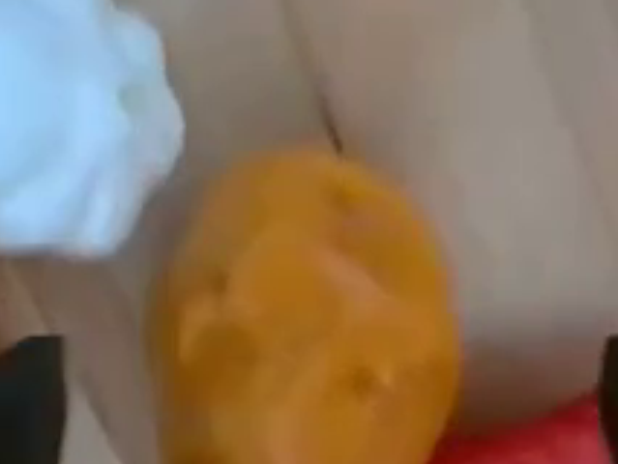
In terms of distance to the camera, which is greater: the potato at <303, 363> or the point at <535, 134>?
the point at <535, 134>
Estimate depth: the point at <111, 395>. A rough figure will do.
24 centimeters
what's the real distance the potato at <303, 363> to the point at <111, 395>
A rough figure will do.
8 centimeters
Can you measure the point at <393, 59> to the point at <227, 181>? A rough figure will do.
5 centimeters
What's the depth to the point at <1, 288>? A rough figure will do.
23 centimeters
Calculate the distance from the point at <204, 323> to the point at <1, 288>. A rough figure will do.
7 centimeters
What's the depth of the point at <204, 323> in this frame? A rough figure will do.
18 centimeters
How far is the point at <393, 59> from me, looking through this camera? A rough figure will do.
22 centimeters
